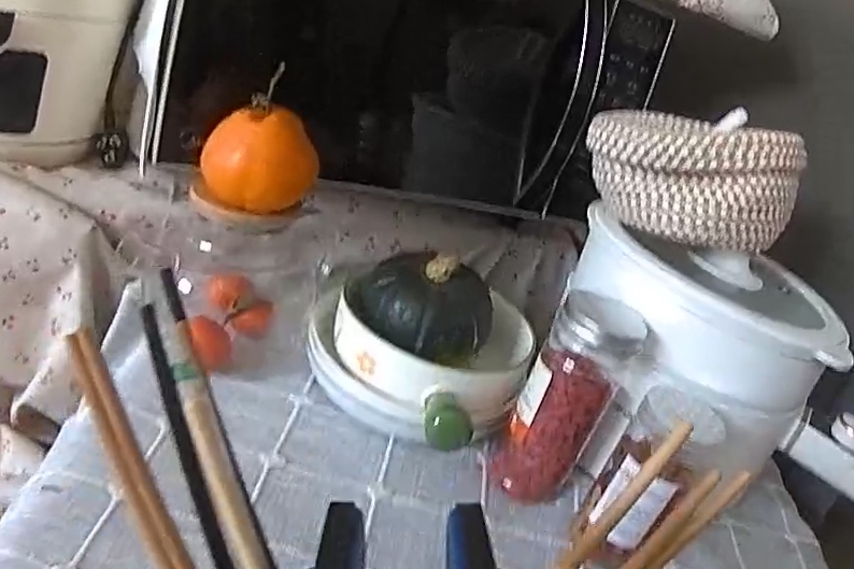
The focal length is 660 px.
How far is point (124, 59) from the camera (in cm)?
52.5
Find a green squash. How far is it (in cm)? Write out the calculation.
Location: (426, 306)
Opposite edges: (377, 266), (482, 344)
Size in pixels = √((482 − 377)² + (344 − 266)²) = 131 px
Real size ≈ 9.5 cm
Depth = focal length × real size ÷ size in pixels = 660 × 9.5 ÷ 131 = 47.9 cm
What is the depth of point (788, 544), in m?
0.482
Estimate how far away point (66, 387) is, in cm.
53.3
